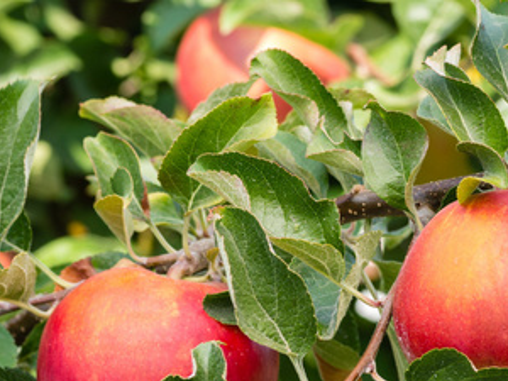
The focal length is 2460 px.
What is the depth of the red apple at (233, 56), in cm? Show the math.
Endpoints: (176, 94), (344, 61)
Real size ≈ 11.9 cm
Apparent size = √((344 − 176)² + (94 − 61)²) = 171 px
Distance from the camera = focal length × real size ÷ apparent size = 2460 × 11.9 ÷ 171 = 171.2 cm
